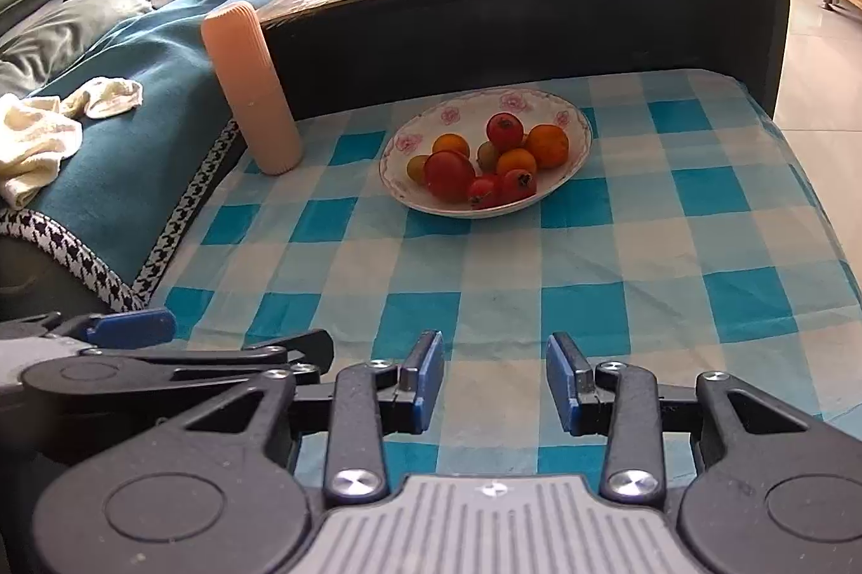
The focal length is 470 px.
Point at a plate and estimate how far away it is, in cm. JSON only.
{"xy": [464, 114], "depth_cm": 46.7}
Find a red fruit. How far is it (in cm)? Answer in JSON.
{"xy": [450, 174], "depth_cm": 37.1}
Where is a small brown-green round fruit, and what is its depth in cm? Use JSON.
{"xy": [414, 169], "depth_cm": 40.4}
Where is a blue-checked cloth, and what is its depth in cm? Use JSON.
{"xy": [689, 248], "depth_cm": 32.3}
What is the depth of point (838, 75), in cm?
105.6
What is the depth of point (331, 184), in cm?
45.3
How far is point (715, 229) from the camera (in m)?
0.329
